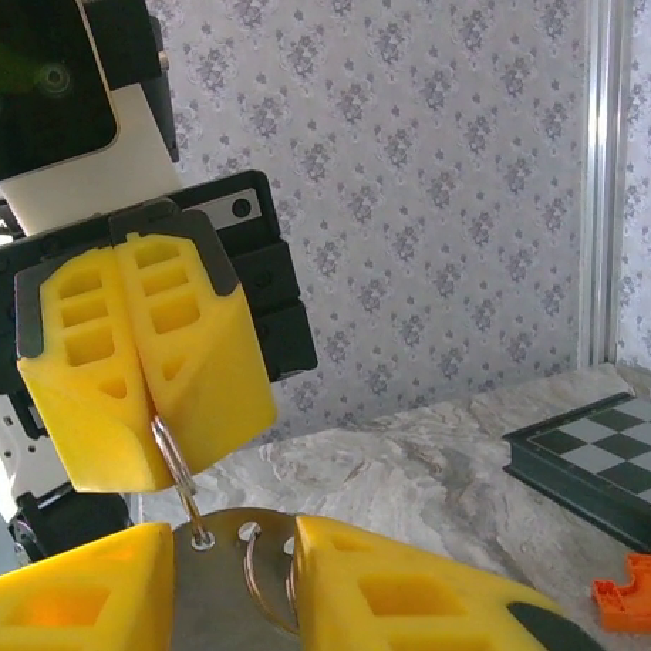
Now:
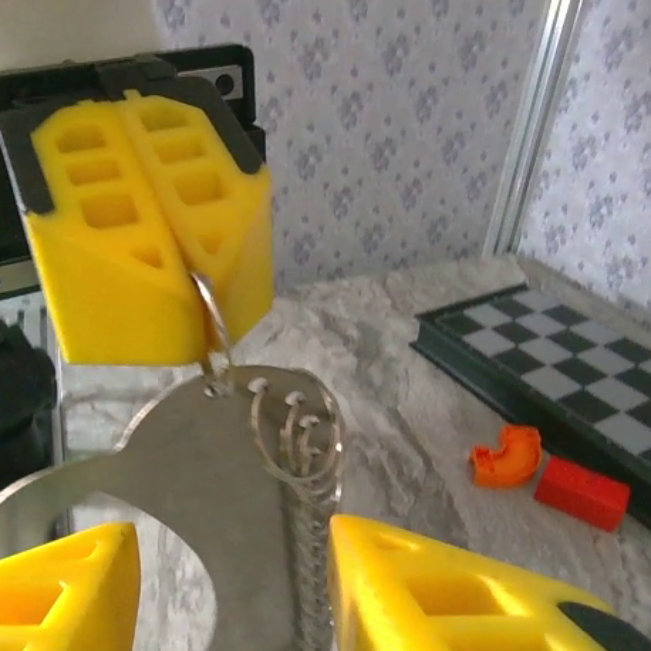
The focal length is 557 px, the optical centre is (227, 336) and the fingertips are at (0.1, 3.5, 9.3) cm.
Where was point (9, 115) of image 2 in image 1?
[26, 272]
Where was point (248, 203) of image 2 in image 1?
[213, 324]
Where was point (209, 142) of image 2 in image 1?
[192, 270]
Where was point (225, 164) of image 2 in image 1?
[203, 288]
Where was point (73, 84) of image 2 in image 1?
[96, 233]
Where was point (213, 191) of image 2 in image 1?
[190, 316]
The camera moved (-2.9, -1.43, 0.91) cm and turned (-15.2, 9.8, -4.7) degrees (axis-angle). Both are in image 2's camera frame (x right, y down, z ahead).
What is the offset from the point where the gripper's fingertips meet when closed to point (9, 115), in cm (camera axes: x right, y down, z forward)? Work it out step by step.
Match in image 1: (26, 272)
Lens distortion: small
Without the rotation = (26, 272) rotated by (15.2, -9.8, 4.7) degrees = (-98, 77)
Parallax in x = -98 - 9 = -107 px
Pixels from centre = -98 - 227 = -325 px
Depth = (focal length * move right - pixels from centre * move ahead) / parallax = (557 * (-2.9) - (-325) * 0.91) / (-107) = (-1615.3 - (-295.75)) / (-107) = -1319.55 / (-107) = 12.3 cm
Right of the camera = (x - centre x) * depth / focal length = (9 - 227) * 12.3 / 557 = -4.8 cm
Down from the camera = (y - centre y) * depth / focal length = (115 - 336) * 12.3 / 557 = -4.9 cm
Offset = (right, down, depth) - fingertips = (-4.8, -4.9, 12.3) - (0.1, 3.5, 9.3) = (-4.9, -8.4, 3.0) cm
Between the fingers? no
